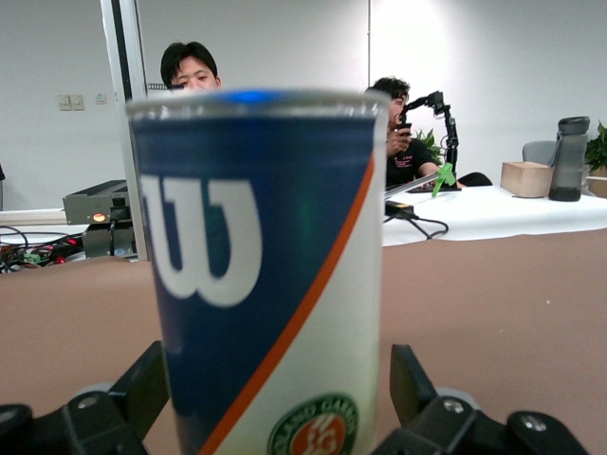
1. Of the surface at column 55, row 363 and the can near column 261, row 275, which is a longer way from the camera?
The surface at column 55, row 363 lies farther out.
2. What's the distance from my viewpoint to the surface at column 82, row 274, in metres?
It's about 0.544 metres away.
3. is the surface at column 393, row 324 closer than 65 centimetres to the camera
yes
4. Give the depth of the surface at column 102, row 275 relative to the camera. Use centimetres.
Looks like 53.1 centimetres.
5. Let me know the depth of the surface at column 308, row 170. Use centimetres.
The camera is 8.5 centimetres from the surface at column 308, row 170.
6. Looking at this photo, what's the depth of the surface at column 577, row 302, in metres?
The camera is 0.430 metres from the surface at column 577, row 302.
